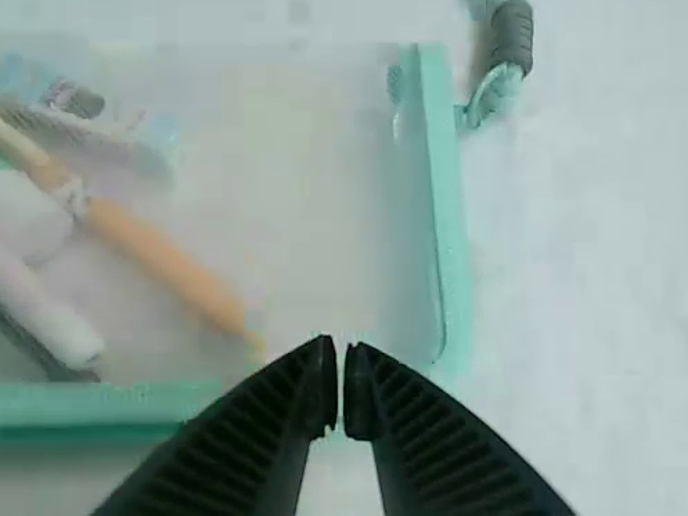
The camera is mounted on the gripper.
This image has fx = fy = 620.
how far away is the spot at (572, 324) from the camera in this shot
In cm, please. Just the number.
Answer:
19.8
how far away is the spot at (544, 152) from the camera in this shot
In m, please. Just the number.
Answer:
0.235
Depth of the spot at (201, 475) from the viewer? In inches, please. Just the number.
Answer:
3.8
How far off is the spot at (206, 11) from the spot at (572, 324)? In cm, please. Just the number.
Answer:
18.8
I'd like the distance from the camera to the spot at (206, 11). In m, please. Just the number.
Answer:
0.263
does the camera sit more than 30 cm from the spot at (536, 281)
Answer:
No.
